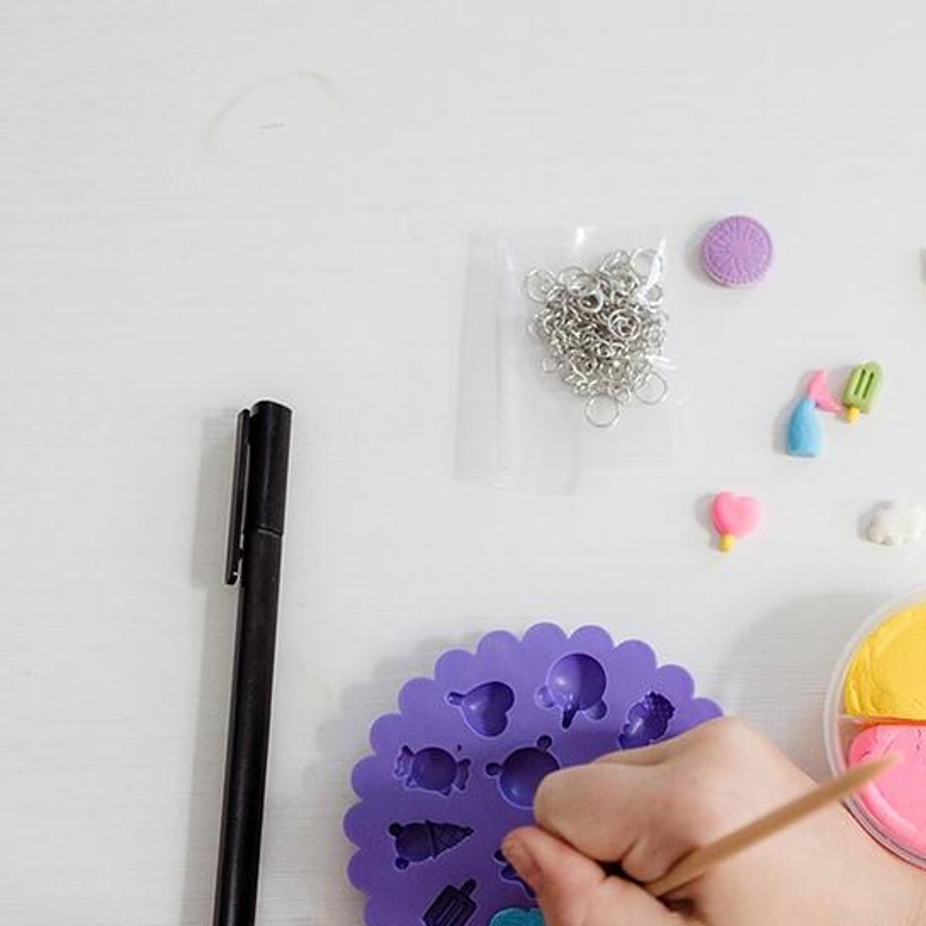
**Question:** Estimate depth: the clear plastic bag at [581, 357]. Report lengths in cm. Round it. Reply in plain English.
**Answer:** Depth: 49 centimeters.

**Question:** depth from camera for the metal ring pile at [604, 330]
Report lengths in cm. Round it. Reply in plain English.
**Answer:** Close to 49 centimeters.

**Question:** The wooden toothpick at [746, 838] — depth (cm)? Round it. Reply in plain English.
**Answer:** 39 centimeters from the camera.

**Question:** need distance the point at [391, 65] to the wooden toothpick at [746, 838]
Report lengths in cm. Round it. Reply in plain English.
**Answer:** Somewhere around 22 centimeters.

**Question:** From the viewpoint of this shot, is the black pen at [250, 666] under 60 centimeters away? True or false?
**Answer:** True.

**Question:** distance from camera to the point at [60, 879] (cm)? Round it. Reply in plain English.
**Answer:** The point at [60, 879] sits about 48 centimeters away.

**Question:** How far does the camera sit from the point at [391, 65] (cm)? Round it. Reply in plain English.
**Answer:** The camera is 51 centimeters from the point at [391, 65].

